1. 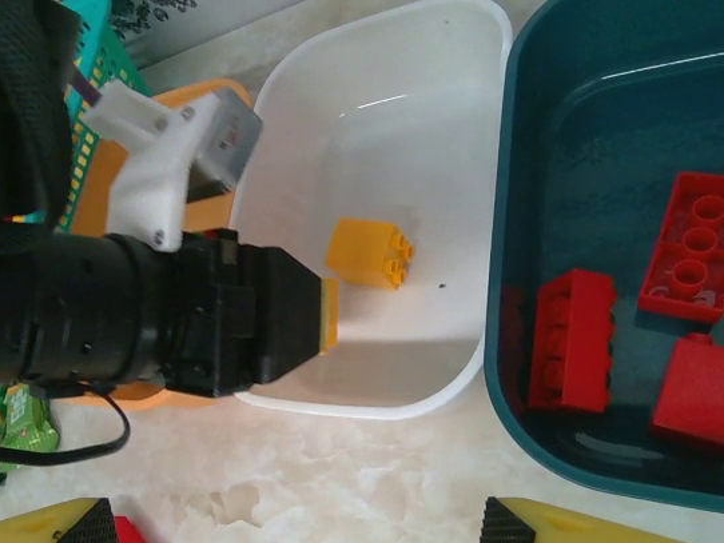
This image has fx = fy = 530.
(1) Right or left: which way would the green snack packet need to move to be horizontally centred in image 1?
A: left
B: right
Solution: B: right
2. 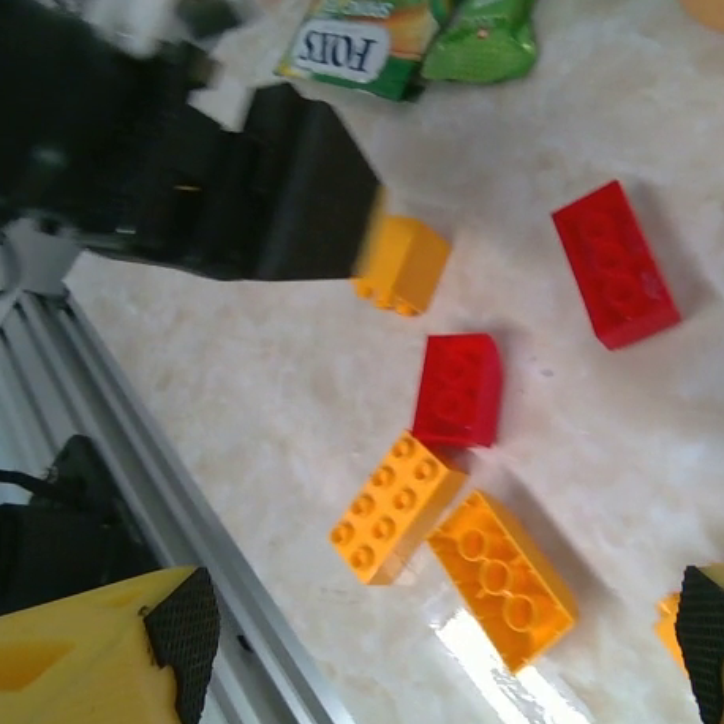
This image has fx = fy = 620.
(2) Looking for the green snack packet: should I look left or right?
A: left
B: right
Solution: B: right
